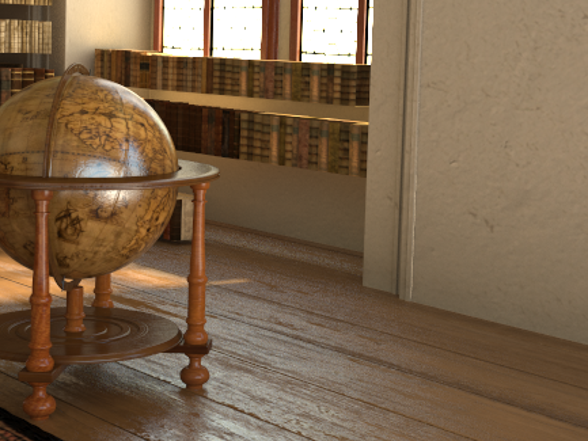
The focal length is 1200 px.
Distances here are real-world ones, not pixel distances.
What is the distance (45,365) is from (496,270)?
2.98 m

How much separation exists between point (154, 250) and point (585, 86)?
3.82 meters

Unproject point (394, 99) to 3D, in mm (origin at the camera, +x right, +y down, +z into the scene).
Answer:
(636, -766, 7580)

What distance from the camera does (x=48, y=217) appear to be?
4.99 m

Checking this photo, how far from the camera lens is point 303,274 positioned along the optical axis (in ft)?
27.0

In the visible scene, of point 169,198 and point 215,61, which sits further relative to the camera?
point 215,61

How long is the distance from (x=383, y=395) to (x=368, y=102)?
11.4 ft

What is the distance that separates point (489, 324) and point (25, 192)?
3.02 m

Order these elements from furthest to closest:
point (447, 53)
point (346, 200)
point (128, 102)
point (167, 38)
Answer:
1. point (167, 38)
2. point (346, 200)
3. point (447, 53)
4. point (128, 102)

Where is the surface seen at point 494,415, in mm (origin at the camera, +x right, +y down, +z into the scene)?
(861, 835, 5191)

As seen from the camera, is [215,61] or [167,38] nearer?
[215,61]

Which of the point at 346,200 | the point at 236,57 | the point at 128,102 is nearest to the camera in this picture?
the point at 128,102

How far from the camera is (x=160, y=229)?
210 inches

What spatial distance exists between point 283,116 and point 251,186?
134cm

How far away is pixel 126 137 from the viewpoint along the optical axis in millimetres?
5073

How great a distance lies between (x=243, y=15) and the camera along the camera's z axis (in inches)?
397

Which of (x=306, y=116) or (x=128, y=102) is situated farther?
(x=306, y=116)

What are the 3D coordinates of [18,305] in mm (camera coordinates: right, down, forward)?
(-1597, 492, 7051)

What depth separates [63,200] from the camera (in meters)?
4.97

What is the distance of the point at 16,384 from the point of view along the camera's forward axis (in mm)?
5451

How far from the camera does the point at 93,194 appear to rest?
16.4 ft

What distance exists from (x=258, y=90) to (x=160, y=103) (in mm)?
1241

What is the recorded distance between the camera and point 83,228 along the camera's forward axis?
16.5ft
